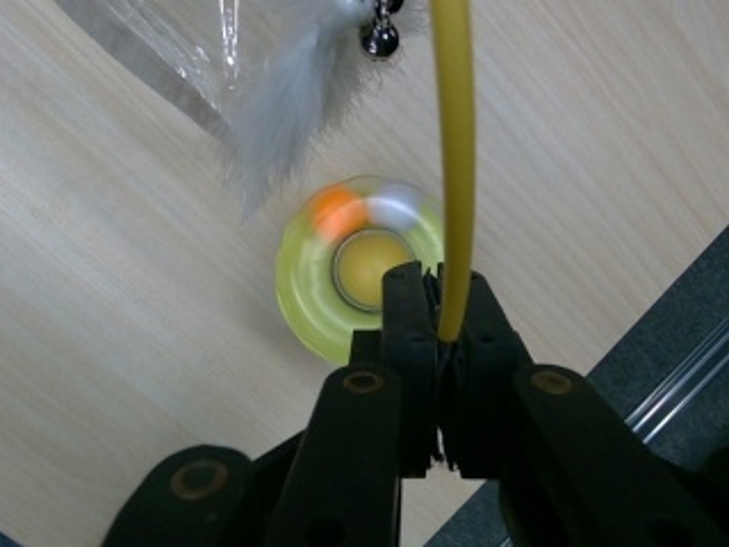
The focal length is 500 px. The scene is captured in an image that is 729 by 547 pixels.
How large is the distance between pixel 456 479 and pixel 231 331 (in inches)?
6.55

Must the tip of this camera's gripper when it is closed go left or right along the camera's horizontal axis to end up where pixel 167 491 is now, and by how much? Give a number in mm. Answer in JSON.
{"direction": "left", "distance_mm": 36}

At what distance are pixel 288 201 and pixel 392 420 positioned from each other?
220 mm

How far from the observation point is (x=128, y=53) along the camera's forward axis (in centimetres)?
17.7

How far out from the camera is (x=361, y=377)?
3.01 inches

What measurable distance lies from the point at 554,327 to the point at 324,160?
17.3 cm

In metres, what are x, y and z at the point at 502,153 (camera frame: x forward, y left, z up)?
(0.285, -0.080, 0.070)

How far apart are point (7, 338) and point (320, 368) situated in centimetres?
16.3

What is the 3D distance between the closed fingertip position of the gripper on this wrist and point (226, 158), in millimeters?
188

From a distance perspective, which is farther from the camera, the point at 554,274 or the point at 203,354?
the point at 554,274

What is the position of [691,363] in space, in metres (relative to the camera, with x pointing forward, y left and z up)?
(1.060, -0.725, -0.200)

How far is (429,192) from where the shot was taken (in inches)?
11.09

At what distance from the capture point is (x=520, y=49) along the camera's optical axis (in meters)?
0.28

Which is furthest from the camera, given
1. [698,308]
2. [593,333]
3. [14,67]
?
[698,308]

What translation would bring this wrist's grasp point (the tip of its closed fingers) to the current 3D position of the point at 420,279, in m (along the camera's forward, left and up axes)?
(0.008, 0.000, 0.005)

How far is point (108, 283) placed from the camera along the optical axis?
26.7 cm

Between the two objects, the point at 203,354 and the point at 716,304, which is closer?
the point at 203,354

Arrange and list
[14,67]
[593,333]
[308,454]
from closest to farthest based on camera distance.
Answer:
[308,454], [14,67], [593,333]

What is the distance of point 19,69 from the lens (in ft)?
0.81

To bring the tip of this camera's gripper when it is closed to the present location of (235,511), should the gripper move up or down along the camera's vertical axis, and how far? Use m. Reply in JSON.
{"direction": "down", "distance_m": 0.019}

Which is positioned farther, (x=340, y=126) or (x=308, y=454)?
(x=340, y=126)

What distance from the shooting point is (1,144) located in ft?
0.82

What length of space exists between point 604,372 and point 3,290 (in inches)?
42.38

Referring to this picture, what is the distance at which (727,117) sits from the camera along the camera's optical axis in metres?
0.30

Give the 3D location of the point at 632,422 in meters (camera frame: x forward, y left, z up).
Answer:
(1.071, -0.596, -0.332)

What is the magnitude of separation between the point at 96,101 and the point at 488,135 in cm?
20.8

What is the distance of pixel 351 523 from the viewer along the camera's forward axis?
0.161ft
